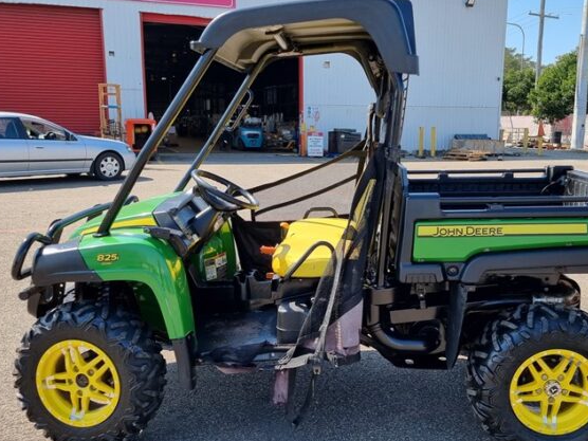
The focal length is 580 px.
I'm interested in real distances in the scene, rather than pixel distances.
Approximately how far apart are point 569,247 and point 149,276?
2142 mm

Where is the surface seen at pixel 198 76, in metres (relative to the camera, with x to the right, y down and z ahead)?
(-0.46, -0.69, 2.84)

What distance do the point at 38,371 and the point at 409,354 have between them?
1951mm

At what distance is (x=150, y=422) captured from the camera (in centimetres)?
339

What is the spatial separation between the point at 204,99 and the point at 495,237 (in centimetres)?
3804

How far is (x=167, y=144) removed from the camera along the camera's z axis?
26564 mm

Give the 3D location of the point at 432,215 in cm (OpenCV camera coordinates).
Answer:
(70, -3, 287)

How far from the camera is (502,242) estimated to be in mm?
2889

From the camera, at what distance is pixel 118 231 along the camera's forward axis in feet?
10.6

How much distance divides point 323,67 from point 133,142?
861cm

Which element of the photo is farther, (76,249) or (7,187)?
(7,187)

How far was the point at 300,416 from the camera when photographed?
2.87 m

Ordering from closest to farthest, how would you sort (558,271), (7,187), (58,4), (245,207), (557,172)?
(558,271) < (245,207) < (557,172) < (7,187) < (58,4)

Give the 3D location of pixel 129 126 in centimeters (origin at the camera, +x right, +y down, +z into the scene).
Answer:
(-567, -326, 2070)

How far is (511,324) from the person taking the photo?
115 inches

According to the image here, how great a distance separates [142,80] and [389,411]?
840 inches

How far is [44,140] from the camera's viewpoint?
12677 millimetres

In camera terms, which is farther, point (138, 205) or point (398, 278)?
point (138, 205)

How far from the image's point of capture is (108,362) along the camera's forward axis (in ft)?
9.92

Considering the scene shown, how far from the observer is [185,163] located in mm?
20101

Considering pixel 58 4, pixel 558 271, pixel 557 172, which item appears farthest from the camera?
pixel 58 4

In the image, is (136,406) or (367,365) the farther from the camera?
(367,365)

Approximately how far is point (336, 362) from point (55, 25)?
2193 cm
